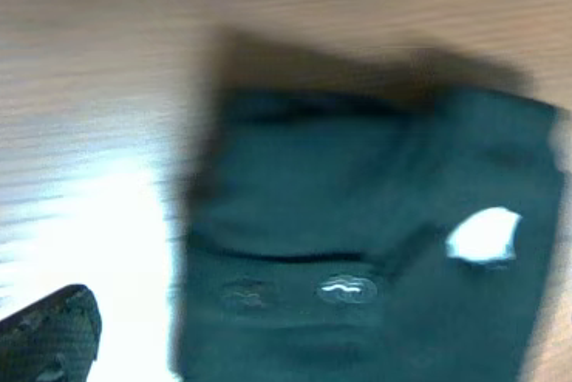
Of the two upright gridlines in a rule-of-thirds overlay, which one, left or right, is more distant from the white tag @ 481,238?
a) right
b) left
b) left
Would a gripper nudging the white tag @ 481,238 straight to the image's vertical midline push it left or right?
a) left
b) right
a) left
